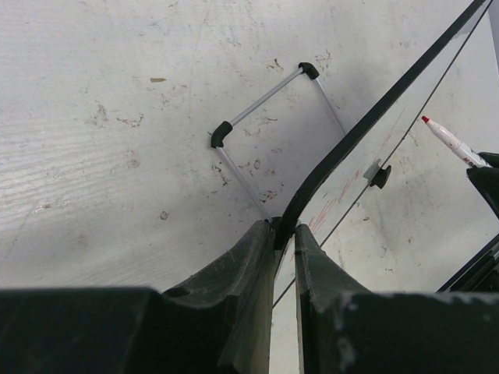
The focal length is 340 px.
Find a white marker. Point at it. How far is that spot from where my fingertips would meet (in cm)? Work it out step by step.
Where the fingertips would meet: at (282, 229), depth ~ 14.9 cm
White marker: at (455, 144), depth ~ 24.5 cm
Forward = object depth - fingertip depth = 24.5 - 14.9 = 9.6 cm
Right of the fingertips ~ 12.3 cm
Down from the fingertips ~ -5.1 cm
Straight-line distance = sqrt(forward**2 + right**2 + down**2) = sqrt(9.6**2 + 12.3**2 + (-5.1)**2) = 16.4 cm
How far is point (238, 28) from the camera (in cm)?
32.0
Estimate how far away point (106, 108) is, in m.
0.247
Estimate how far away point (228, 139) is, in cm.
30.7
